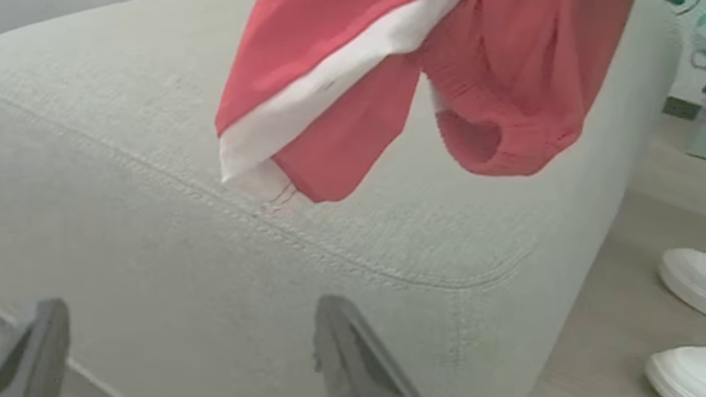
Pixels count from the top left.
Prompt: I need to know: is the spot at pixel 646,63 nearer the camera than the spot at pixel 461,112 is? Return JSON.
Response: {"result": false}

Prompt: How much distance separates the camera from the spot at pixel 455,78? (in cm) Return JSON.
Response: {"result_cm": 26.0}

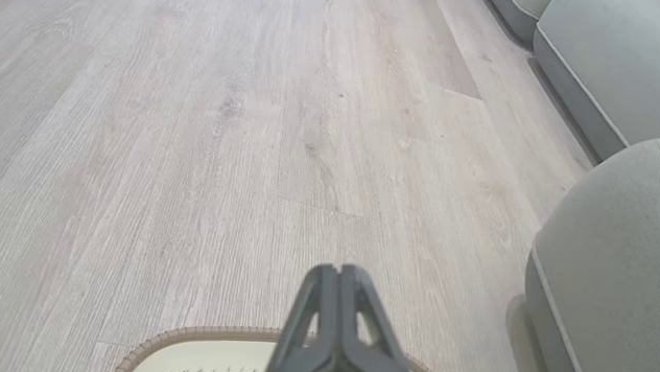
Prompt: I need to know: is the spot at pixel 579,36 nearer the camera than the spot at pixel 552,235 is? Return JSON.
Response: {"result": false}

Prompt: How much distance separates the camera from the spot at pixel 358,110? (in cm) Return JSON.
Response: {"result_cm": 112.5}

